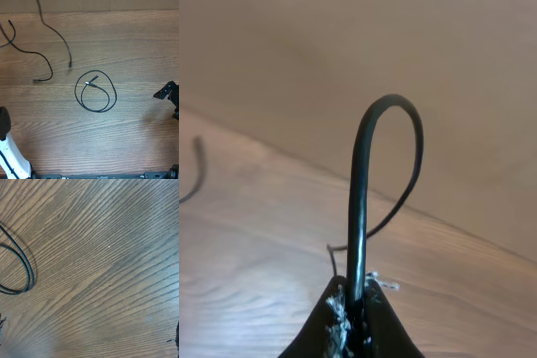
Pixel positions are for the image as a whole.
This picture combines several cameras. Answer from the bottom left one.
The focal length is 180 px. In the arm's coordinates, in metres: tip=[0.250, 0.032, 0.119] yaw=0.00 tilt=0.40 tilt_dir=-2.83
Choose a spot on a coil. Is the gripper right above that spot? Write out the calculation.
Coil: pixel (28, 273)
Where the gripper would land: (135, 231)
Offset right in the image ~ -0.167 m
Offset up in the image ~ -0.105 m
Image right, in the arm's axes = (cos(yaw), sin(yaw)) = (cos(0.00), sin(0.00)) = (1.000, 0.000)
Image up, in the arm's axes = (-sin(yaw), cos(yaw)) = (0.000, 1.000)
Move = offset right * image right + offset up * image up = -0.167 * (1.000, 0.000) + (-0.105) * (0.000, 1.000) = (-0.167, -0.105) m
Goal = tip + move = (0.250, 0.032) + (-0.167, -0.105) = (0.083, -0.073) m
Distance to move = sqrt((-0.167)**2 + (-0.105)**2) = 0.197 m
Lined up (within 0.02 m)? 0.197 >= 0.02, so no
